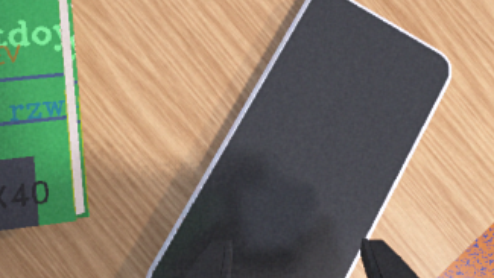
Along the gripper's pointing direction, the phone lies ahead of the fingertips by 1.5in.
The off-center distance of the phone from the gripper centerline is 0.3in right.
